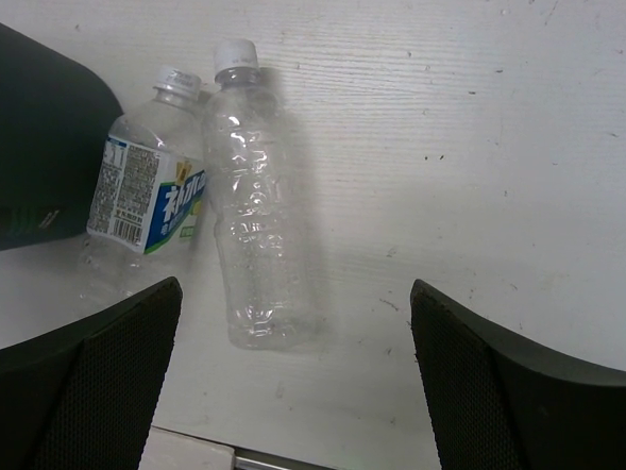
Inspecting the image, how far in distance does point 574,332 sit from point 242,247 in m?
0.236

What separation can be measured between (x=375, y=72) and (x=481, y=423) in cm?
26.7

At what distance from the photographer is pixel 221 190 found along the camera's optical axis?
27.6cm

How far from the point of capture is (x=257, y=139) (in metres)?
0.278

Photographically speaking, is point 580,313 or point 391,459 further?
point 391,459

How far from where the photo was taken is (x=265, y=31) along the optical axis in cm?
31.8

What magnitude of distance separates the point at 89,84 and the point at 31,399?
1.037ft

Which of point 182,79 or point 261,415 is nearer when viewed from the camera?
point 182,79

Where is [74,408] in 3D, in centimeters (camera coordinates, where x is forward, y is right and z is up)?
(8.3, -4.9, -3.5)

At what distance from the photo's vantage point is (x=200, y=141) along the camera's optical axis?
0.301 metres

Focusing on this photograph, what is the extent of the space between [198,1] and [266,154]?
151mm

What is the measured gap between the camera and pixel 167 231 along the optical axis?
11.47 inches

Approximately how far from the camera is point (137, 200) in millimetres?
282

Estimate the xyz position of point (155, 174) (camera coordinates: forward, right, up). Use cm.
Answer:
(27.7, -10.5, 4.0)

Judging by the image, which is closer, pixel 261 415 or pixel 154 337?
pixel 154 337

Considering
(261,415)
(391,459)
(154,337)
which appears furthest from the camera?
(261,415)

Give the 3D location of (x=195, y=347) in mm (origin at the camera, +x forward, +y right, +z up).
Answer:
(352, -101, -96)

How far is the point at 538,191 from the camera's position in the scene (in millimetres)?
284

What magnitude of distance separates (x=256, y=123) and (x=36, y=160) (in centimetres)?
14.0

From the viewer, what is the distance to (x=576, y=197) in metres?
0.279

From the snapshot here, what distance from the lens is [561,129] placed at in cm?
27.8

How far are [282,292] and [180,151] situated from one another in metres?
0.120

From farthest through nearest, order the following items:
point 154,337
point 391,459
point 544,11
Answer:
1. point 391,459
2. point 544,11
3. point 154,337
